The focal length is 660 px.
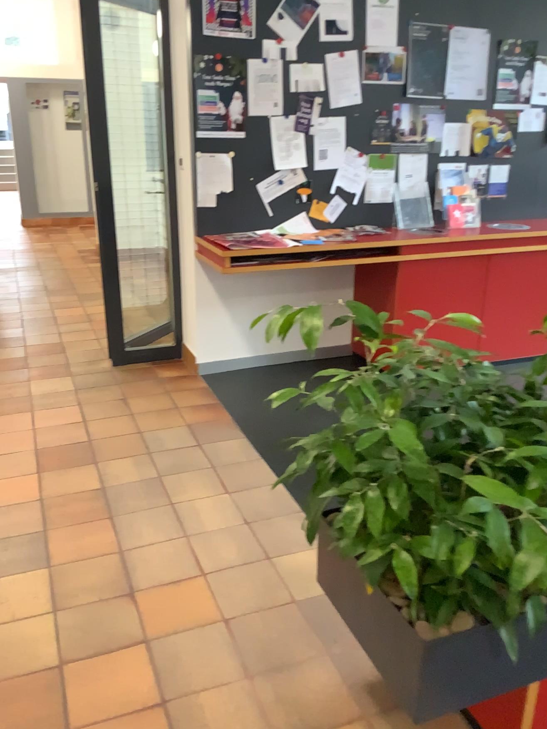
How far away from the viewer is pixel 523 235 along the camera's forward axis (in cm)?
420

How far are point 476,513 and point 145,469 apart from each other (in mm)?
2085

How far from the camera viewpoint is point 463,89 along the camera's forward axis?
14.0 ft

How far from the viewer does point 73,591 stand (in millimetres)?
2267

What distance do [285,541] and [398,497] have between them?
1.31 meters

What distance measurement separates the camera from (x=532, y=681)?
4.97ft

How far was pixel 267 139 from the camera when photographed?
3908 millimetres

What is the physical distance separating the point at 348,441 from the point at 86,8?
325 cm

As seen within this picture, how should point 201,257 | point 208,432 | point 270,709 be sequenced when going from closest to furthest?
point 270,709 → point 208,432 → point 201,257

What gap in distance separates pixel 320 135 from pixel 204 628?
9.75ft

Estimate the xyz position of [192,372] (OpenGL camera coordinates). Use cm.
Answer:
(-52, -5, -428)

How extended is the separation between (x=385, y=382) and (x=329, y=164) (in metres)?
2.77

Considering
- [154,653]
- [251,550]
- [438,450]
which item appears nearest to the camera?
[438,450]

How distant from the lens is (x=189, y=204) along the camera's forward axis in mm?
3866

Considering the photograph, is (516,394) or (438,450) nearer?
(438,450)

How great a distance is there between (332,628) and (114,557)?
2.82 feet

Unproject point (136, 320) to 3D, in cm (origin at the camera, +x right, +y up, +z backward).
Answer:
(-100, 32, -482)

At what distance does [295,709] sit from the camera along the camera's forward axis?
1814 millimetres

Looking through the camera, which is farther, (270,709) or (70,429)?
(70,429)

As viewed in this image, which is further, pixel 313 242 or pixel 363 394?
pixel 313 242

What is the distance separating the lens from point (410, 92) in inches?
163

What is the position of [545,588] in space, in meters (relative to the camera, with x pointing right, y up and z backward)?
(0.46, -0.38, -1.13)

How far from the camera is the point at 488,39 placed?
4.23m
